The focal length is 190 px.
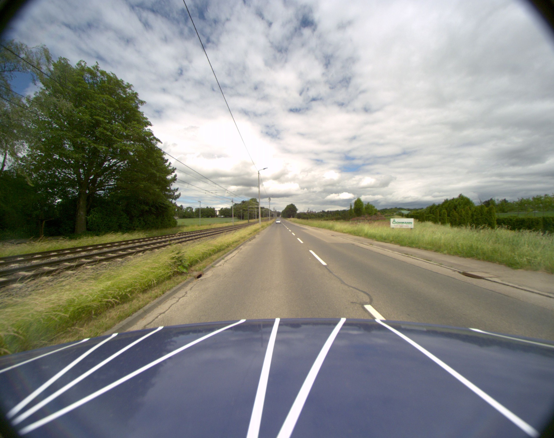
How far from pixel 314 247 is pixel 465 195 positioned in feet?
168

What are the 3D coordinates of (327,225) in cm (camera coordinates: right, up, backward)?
(736, -71, -2923)

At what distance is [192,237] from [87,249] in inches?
320

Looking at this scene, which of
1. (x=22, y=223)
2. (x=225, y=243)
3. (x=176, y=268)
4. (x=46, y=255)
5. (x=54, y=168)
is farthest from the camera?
(x=54, y=168)

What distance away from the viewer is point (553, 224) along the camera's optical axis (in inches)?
447

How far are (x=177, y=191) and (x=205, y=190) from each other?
568 inches

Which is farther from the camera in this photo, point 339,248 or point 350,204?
point 350,204

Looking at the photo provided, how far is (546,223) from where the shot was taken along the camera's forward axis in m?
11.6

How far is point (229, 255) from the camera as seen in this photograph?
8.99 meters

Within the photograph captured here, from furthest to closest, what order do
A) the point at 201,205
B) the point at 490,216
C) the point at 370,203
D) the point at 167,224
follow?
1. the point at 370,203
2. the point at 201,205
3. the point at 167,224
4. the point at 490,216

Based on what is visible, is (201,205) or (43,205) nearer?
(43,205)

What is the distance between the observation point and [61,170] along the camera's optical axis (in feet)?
72.0

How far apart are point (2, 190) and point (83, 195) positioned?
5819mm

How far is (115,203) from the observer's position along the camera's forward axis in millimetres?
23561

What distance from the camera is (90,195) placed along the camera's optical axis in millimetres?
21996

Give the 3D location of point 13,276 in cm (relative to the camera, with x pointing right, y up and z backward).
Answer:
(-867, -180, -637)

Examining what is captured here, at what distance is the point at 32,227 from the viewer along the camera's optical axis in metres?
17.5

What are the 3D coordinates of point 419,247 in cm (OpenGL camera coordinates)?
(693, -132, -954)

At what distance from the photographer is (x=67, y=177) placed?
19.5m

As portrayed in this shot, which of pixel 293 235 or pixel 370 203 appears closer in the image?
pixel 293 235

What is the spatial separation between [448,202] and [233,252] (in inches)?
2610

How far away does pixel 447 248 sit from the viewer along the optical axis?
8.22 m

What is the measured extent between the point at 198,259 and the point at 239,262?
5.77 ft
